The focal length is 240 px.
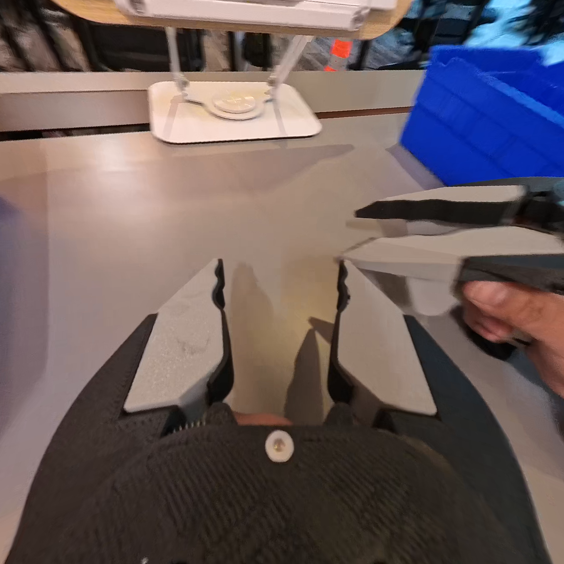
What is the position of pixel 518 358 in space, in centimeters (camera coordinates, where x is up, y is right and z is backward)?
(-6.3, 19.7, -19.7)

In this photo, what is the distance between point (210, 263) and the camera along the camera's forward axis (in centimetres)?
12.3

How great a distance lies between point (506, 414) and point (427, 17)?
308.6 centimetres

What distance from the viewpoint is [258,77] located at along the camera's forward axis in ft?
1.40

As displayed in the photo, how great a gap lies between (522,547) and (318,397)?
128 millimetres

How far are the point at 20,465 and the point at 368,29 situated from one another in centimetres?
44.4

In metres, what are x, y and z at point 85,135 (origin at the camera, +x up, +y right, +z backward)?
(0.182, -0.245, -0.295)

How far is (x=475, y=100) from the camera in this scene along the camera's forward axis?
0.25m

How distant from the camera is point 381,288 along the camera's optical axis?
0.22m

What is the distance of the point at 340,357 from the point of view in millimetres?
73

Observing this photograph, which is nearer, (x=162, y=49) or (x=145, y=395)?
(x=145, y=395)

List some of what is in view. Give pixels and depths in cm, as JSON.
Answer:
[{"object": "bare grey table", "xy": [183, 198], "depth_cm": 24.6}]

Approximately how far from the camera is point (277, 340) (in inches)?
7.12

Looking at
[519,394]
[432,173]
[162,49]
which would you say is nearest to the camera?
[519,394]

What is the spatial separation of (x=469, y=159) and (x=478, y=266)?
0.24 metres

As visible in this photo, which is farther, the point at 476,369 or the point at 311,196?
the point at 311,196

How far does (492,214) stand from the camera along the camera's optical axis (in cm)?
15.0

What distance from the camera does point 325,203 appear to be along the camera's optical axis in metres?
0.27
